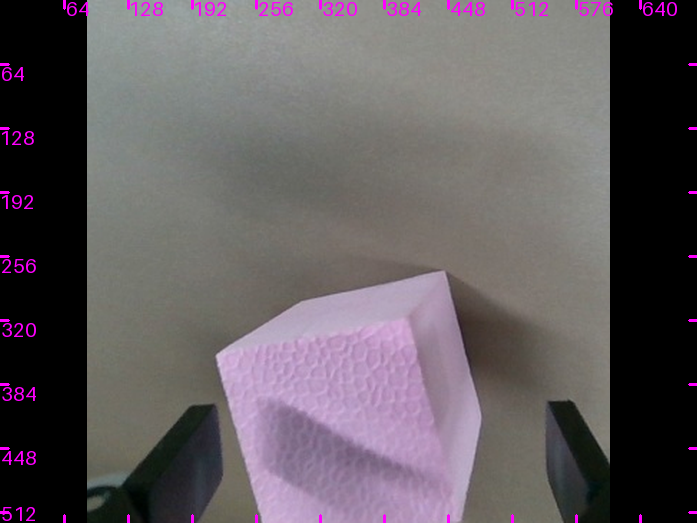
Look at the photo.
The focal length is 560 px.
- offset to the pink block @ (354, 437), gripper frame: Left: 1 centimetre, down: 0 centimetres and back: 1 centimetre
